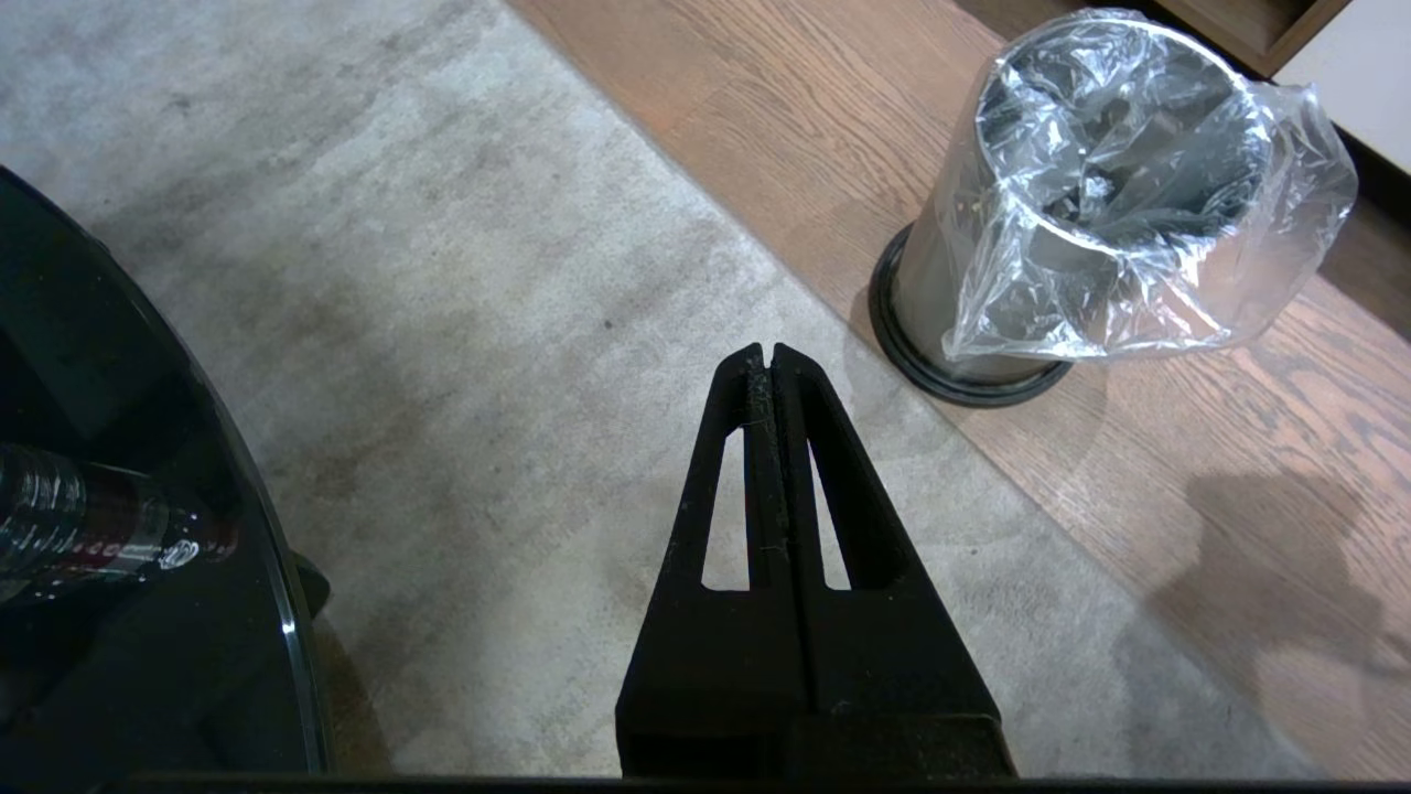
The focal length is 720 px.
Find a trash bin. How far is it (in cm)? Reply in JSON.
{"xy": [1119, 235], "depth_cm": 48.9}
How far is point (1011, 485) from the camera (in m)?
0.74
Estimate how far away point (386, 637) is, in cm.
72.1
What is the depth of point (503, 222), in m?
0.84
